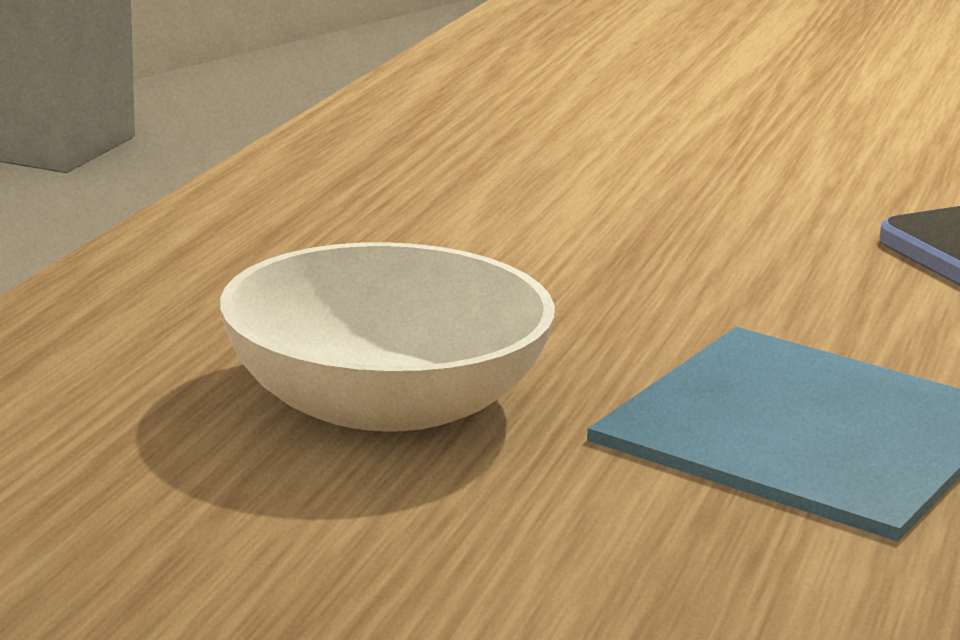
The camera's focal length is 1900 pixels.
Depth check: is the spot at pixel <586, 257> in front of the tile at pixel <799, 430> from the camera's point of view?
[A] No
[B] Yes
[A] No
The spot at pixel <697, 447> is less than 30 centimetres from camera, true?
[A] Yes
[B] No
[B] No
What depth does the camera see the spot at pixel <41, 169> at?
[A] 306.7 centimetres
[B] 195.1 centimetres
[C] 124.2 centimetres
[A] 306.7 centimetres
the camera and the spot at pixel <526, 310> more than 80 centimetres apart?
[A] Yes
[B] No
[B] No
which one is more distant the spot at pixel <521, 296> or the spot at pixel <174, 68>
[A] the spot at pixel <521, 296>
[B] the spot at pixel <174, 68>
[B] the spot at pixel <174, 68>
